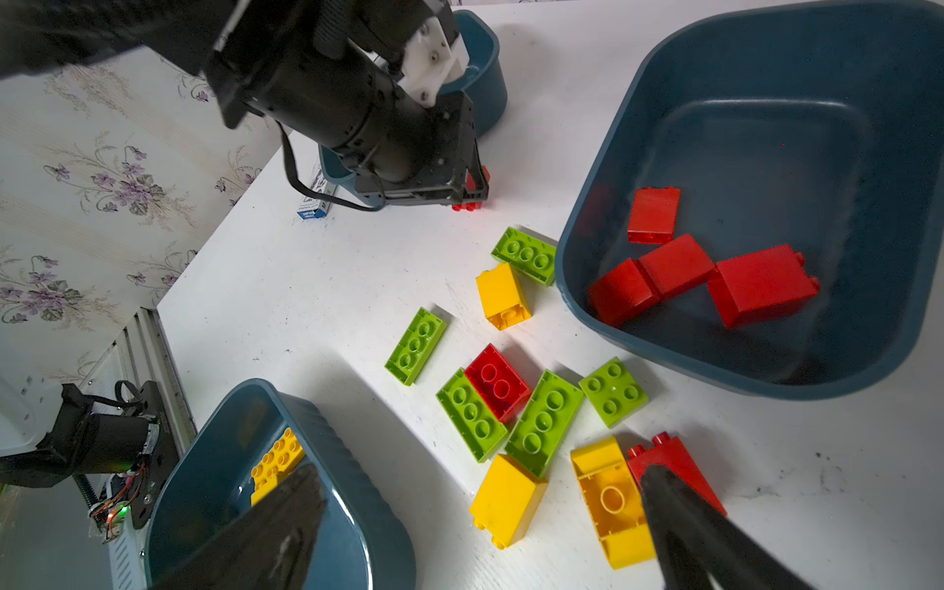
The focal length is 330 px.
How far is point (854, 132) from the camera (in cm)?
23.0
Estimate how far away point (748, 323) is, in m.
0.213
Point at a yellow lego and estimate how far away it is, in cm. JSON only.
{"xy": [604, 478], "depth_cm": 20.2}
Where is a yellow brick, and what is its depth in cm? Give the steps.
Position in the image: (499, 287)
Edge pixels: (482, 304), (520, 289)
Apparent size = sqrt((520 - 482)^2 + (304 - 289)^2) = 41 px
Actual size: about 3.3 cm
Depth = focal length * actual size / apparent size = 330 * 3.3 / 41 = 26.6 cm
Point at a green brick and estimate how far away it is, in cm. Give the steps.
Position in the image: (555, 400)
Edge pixels: (522, 413), (563, 435)
Apparent size = sqrt((563 - 522)^2 + (435 - 413)^2) = 47 px
Actual size: about 3.2 cm
Depth = focal length * actual size / apparent size = 330 * 3.2 / 47 = 22.5 cm
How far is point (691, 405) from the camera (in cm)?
21.4
